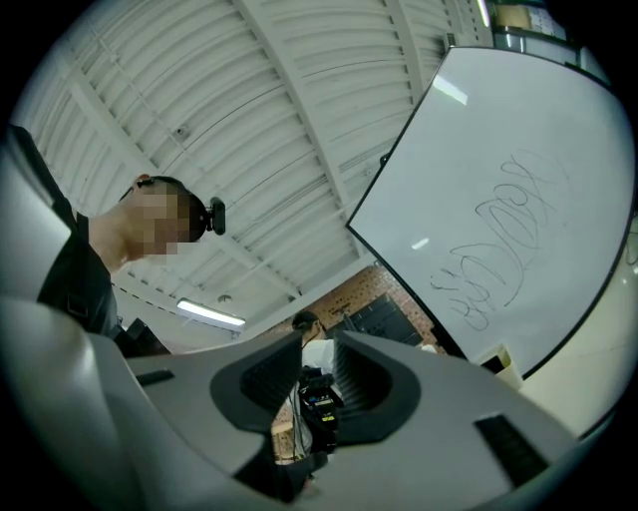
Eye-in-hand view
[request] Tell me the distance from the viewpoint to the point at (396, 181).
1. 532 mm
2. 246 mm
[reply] 1. 532 mm
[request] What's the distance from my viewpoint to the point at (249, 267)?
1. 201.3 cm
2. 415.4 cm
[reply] 1. 201.3 cm
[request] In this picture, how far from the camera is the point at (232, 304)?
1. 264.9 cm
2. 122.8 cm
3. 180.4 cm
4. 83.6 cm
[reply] 1. 264.9 cm
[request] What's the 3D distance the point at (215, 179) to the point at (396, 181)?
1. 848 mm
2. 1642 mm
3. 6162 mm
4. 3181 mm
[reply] 2. 1642 mm
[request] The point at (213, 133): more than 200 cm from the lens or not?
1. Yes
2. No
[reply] 2. No
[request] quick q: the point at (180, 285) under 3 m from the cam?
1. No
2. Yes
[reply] 2. Yes
